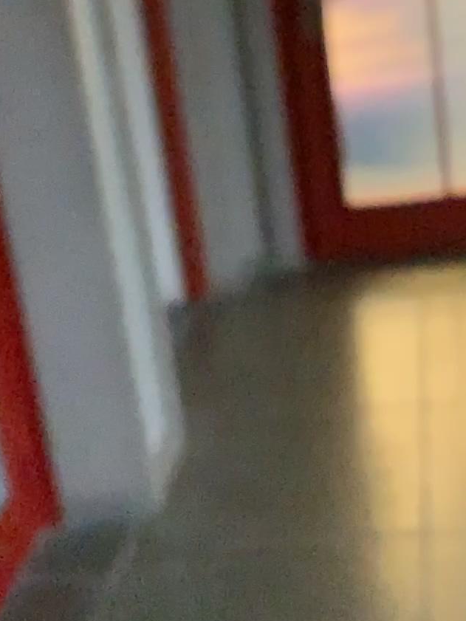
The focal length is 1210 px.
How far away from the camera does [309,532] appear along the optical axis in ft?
9.11

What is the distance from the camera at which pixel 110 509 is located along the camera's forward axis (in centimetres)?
295

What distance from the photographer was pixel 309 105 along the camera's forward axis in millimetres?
4452

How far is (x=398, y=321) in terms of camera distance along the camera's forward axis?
393 centimetres

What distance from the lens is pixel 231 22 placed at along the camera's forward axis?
171 inches

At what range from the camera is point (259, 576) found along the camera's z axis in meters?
2.64

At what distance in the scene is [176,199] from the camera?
170 inches

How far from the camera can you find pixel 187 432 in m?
3.33

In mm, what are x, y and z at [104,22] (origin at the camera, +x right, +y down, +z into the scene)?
(-294, -658, 2754)

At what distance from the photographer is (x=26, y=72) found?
261 centimetres

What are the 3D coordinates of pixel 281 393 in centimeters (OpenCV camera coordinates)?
(14, 24, 351)
